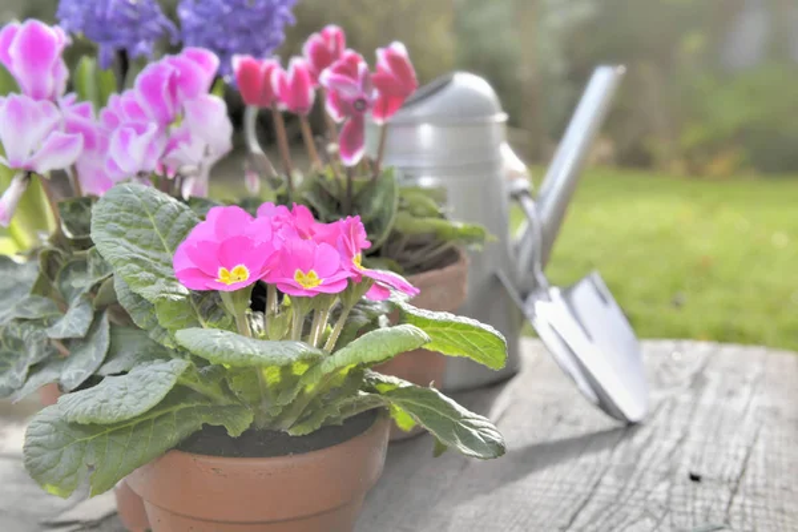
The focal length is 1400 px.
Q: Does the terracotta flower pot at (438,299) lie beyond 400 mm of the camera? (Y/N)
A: Y
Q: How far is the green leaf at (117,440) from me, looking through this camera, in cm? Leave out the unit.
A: 61.1
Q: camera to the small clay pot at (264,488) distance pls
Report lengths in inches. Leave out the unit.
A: 24.5
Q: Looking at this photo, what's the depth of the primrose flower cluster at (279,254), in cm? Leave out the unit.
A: 60.5
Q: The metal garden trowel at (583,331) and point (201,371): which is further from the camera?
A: metal garden trowel at (583,331)
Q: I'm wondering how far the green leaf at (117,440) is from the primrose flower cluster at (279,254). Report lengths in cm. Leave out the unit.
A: 10.8
